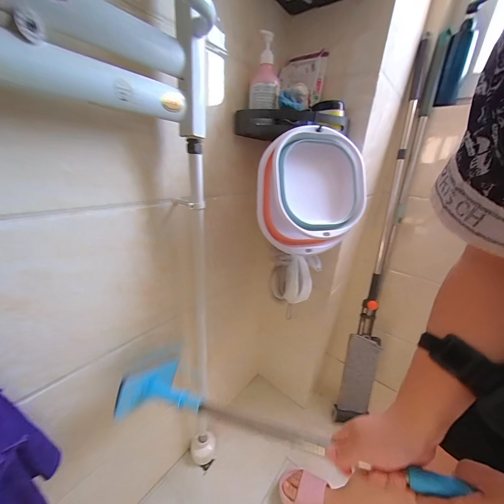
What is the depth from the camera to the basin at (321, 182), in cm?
52.6
